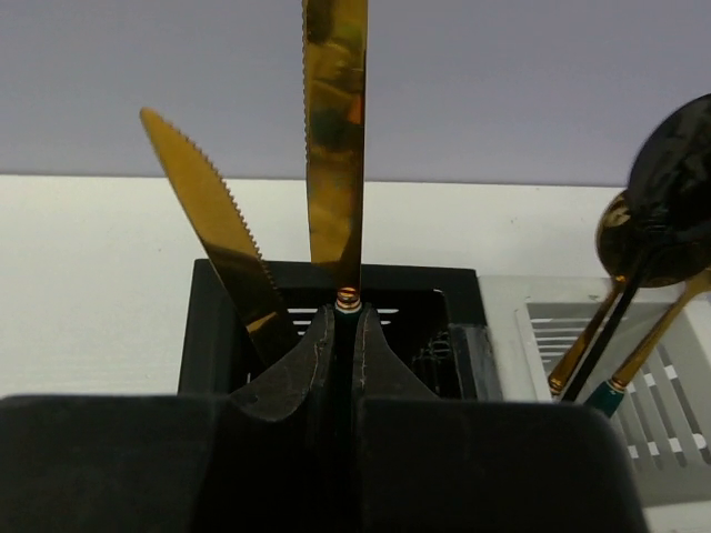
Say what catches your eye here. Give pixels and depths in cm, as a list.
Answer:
- black caddy [223,322]: 14.4 cm
- black spoon [679,211]: 14.3 cm
- white caddy [667,366]: 18.8 cm
- gold knife [333,134]: 10.4 cm

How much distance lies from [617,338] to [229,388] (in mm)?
177

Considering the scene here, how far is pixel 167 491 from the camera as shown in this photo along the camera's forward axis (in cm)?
3.0

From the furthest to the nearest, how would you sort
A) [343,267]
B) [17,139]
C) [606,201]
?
[606,201] → [17,139] → [343,267]

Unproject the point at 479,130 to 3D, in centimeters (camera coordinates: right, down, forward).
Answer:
(8.5, -9.9, 32.3)

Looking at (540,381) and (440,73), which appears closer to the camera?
(540,381)

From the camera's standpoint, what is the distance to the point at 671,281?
0.532ft

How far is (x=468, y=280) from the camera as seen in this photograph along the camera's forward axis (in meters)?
0.173

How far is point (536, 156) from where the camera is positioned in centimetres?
35.7

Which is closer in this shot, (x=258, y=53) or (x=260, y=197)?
(x=258, y=53)

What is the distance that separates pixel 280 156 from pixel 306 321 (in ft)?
0.592

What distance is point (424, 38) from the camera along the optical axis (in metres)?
0.251

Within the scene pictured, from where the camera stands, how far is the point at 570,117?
1.061ft

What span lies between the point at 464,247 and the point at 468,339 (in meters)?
0.194

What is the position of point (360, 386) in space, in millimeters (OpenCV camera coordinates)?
(-1, 23, 82)

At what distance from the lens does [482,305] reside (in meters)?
0.168

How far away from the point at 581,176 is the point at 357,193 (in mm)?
344

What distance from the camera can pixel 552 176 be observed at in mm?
383
